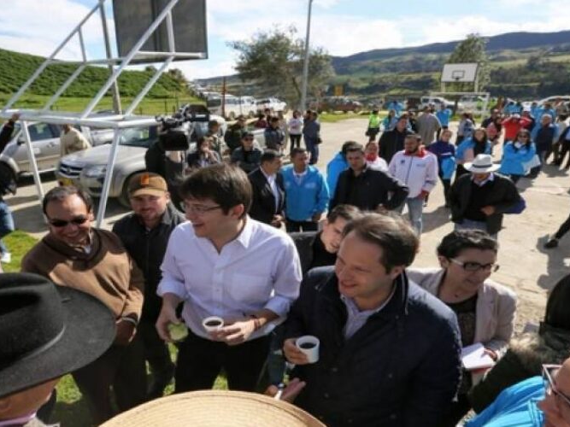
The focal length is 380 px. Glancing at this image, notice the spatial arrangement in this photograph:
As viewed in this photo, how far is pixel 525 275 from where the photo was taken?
20.1ft

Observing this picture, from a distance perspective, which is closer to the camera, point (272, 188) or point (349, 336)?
point (349, 336)

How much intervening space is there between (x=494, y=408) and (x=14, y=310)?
185cm

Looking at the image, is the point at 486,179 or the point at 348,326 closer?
the point at 348,326

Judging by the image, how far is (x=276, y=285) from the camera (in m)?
2.33

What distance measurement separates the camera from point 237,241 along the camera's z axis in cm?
218

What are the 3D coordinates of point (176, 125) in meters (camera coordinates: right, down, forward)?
(-1.57, -1.28, 5.30)

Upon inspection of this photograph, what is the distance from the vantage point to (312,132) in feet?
42.7

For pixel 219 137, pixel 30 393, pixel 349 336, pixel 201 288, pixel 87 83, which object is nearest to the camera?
pixel 30 393

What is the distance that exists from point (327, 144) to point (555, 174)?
8457mm

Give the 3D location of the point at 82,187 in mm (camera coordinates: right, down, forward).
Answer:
(-4283, -553, 7515)

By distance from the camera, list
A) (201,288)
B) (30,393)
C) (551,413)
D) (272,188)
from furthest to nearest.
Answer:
1. (272,188)
2. (201,288)
3. (551,413)
4. (30,393)

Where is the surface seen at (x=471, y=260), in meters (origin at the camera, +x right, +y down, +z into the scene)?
(1.16, 0.29, 2.58)

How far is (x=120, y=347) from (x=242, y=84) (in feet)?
131

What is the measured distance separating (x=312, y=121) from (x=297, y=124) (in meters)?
1.74

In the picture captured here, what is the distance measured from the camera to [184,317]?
8.03 feet

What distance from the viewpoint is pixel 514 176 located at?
942 centimetres

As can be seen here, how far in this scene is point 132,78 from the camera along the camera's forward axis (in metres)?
47.2

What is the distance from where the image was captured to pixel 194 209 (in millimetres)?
2088

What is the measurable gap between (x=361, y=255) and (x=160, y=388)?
2471 millimetres

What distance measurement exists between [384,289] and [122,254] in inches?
66.6

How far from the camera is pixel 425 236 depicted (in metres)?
7.49

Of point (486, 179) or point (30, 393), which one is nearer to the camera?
point (30, 393)
